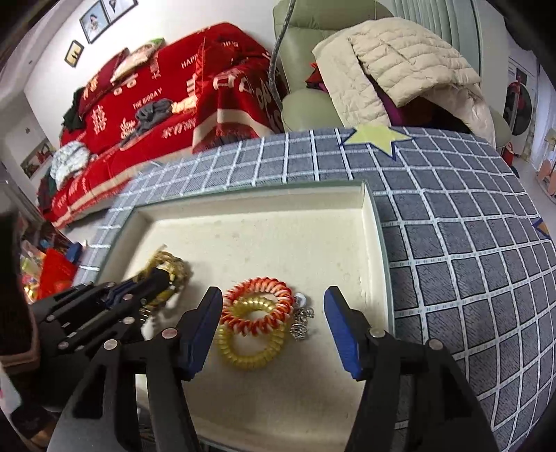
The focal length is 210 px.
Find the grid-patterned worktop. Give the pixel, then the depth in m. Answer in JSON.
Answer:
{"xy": [452, 243], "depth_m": 0.148}

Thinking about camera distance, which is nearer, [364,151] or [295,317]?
[295,317]

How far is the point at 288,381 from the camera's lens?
123mm

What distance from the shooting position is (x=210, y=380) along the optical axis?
133 mm

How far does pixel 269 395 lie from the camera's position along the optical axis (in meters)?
0.119

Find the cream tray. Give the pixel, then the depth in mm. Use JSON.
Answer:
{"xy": [374, 222], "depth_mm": 152}

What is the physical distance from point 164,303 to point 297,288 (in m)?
0.125

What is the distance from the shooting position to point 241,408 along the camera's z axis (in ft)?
0.381

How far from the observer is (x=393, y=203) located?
0.194 meters

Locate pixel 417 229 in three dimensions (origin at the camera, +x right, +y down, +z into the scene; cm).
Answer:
(13.7, -0.8, 16.9)

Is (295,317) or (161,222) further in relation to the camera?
(161,222)

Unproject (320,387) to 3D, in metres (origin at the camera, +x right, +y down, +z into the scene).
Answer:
(0.033, 0.101, 0.116)

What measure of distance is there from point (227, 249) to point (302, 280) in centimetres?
8.1

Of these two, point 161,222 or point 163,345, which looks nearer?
point 163,345

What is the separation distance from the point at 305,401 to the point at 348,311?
82mm

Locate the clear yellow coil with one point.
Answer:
(248, 347)

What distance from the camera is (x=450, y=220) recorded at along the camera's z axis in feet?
0.530

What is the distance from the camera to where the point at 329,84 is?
0.482 m

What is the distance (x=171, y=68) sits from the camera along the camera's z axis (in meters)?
1.011

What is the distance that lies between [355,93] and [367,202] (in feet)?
1.451
